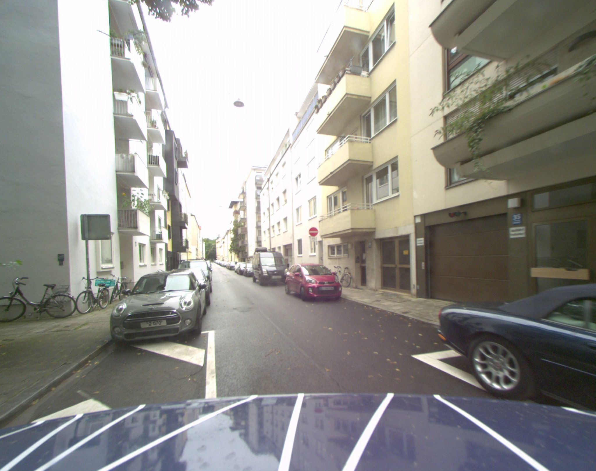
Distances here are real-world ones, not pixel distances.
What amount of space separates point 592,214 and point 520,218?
1233mm

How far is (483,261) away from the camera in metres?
7.03

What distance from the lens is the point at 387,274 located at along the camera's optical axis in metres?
11.1

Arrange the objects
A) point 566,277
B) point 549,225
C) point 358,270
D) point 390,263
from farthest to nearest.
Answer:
point 358,270 > point 390,263 > point 566,277 > point 549,225

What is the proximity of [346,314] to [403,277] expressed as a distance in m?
3.40

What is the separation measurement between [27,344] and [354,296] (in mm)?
10081

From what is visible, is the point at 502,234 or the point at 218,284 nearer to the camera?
the point at 502,234

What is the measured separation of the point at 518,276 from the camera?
5965 millimetres

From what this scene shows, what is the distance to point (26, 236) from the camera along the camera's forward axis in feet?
25.0

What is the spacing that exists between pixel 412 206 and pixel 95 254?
453 inches

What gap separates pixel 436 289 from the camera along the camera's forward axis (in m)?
8.44

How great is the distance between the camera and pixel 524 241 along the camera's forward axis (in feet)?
19.3

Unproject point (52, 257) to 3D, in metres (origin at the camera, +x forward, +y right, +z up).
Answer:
(7.78, -7.11, -0.68)

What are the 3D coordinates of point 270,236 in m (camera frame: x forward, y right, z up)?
(35.91, -3.57, -0.21)

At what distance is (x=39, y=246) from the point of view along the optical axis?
7.72m

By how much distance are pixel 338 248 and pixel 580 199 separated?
11969 millimetres

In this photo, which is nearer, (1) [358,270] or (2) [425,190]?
(2) [425,190]

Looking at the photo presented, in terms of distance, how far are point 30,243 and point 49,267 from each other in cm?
82

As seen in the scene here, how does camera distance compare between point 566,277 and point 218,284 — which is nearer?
point 566,277

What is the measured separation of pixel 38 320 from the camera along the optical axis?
24.1ft

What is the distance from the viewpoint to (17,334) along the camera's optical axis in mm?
6406

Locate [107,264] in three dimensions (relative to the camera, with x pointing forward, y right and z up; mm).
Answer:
(11075, -7906, -1241)

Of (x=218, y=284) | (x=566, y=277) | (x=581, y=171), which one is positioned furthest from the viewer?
(x=218, y=284)
